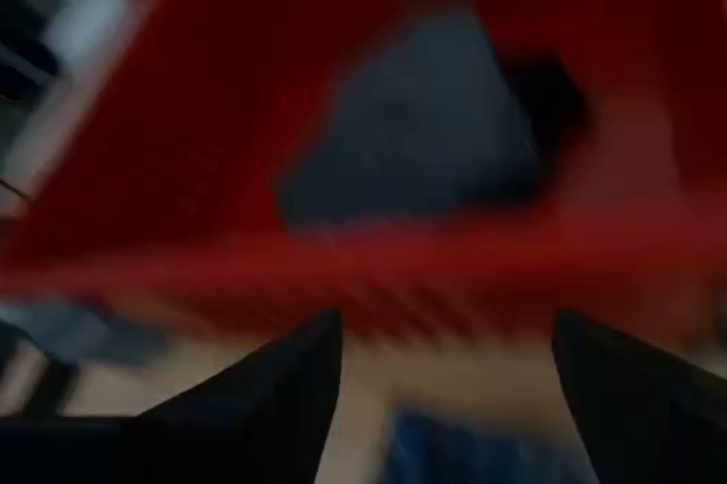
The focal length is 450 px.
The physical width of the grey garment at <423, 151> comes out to 25.6 cm.
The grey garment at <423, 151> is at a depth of 38.7 cm.
